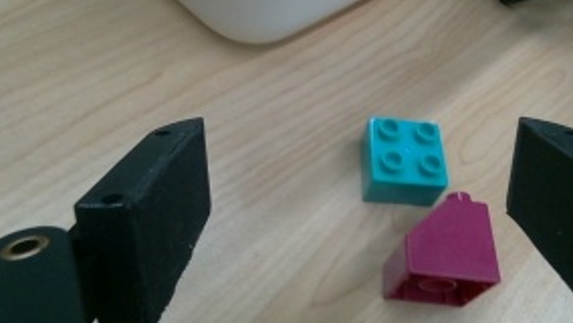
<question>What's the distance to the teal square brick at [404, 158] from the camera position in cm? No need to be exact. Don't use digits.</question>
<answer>eighteen centimetres</answer>
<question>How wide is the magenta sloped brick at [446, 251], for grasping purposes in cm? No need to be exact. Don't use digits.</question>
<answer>three centimetres</answer>
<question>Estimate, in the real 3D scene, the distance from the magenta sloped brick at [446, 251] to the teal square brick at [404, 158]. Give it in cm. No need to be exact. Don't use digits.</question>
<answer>four centimetres</answer>
